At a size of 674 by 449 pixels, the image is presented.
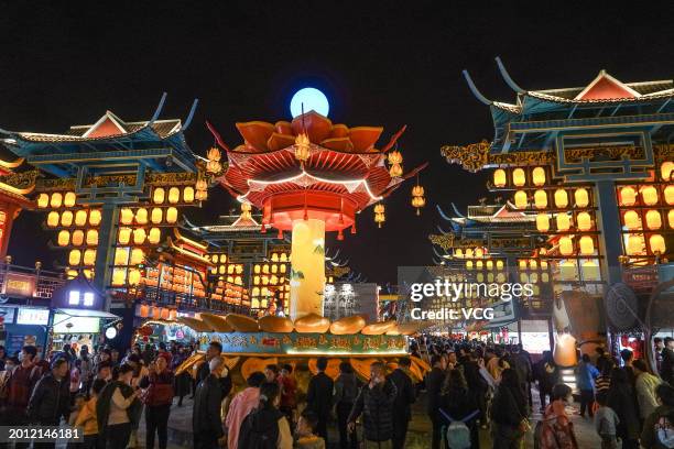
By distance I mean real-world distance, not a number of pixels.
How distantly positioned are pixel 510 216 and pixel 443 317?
31.4 m

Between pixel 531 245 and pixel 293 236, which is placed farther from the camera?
pixel 531 245

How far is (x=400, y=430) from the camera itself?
720 centimetres

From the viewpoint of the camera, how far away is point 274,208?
14.3 m

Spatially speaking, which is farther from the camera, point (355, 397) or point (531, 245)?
point (531, 245)

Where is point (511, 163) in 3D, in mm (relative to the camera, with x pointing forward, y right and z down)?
(24547, 9234, -3233)

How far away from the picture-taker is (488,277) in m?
46.8

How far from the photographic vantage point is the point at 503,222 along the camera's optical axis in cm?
4612

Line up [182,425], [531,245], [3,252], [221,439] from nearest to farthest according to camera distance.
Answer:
[221,439] < [182,425] < [3,252] < [531,245]

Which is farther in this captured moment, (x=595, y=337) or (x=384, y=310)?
(x=384, y=310)

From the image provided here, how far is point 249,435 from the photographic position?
4.56 metres

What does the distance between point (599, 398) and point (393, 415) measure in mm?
4004

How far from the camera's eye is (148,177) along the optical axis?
29.7 metres

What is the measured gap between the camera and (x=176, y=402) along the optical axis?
1533cm

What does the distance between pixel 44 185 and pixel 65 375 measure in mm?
27239

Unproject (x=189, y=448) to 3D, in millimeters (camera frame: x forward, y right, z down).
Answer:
(9320, -2953, 4502)

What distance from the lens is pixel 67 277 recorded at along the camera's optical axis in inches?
1120

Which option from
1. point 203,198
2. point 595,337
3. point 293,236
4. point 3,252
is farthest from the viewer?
point 3,252

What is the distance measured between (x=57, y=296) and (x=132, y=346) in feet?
19.4

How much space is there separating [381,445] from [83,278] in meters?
19.0

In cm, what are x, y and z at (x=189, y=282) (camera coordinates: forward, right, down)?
(5200, -1648, 648)

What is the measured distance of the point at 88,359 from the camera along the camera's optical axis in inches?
560

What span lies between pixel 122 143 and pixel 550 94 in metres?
25.6
